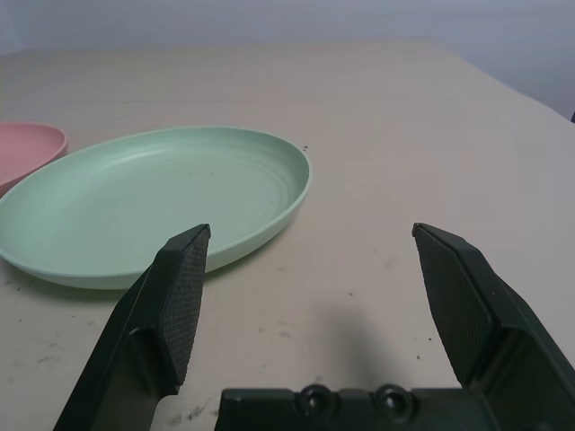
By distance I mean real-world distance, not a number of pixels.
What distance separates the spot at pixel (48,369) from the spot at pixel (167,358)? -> 9.2 centimeters.
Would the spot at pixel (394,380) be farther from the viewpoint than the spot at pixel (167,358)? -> Yes.
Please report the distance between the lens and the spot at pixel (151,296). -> 8.5 centimeters.
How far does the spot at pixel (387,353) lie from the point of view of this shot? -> 14.1 centimeters.
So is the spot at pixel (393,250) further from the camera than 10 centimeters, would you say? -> Yes.
